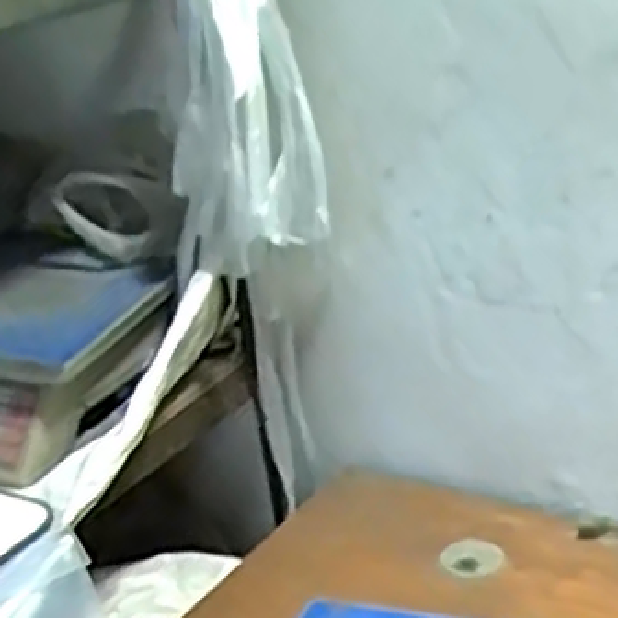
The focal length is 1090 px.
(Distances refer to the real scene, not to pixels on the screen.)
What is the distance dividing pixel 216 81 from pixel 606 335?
1.327 ft

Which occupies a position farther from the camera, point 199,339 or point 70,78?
point 70,78

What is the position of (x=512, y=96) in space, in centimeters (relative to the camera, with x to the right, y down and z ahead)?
(17.2, -17.8, 93.6)

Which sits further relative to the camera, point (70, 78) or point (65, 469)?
point (70, 78)

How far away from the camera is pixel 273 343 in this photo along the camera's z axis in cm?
107.1

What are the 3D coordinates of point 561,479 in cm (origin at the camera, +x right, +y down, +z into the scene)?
(24.6, 16.5, 104.2)

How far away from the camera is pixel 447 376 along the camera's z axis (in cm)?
109.4

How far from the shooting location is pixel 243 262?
990 mm

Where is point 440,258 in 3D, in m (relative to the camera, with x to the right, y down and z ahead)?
(0.125, -0.047, 1.042)

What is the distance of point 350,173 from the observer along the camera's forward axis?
3.373 feet

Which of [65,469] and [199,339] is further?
[199,339]

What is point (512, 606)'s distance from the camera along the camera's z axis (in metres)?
0.904

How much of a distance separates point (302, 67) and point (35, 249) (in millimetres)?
308

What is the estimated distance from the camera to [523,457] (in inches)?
41.81

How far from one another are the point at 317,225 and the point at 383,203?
3.09 inches

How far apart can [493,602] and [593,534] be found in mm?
134

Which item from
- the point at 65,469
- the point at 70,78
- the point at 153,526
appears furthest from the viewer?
the point at 153,526

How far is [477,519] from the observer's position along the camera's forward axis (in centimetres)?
104.2

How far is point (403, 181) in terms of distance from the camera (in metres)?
1.002

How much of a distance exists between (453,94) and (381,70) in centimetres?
7.6

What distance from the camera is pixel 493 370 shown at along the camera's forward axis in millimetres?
1055

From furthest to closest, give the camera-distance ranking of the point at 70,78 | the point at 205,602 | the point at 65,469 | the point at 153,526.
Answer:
1. the point at 153,526
2. the point at 70,78
3. the point at 205,602
4. the point at 65,469
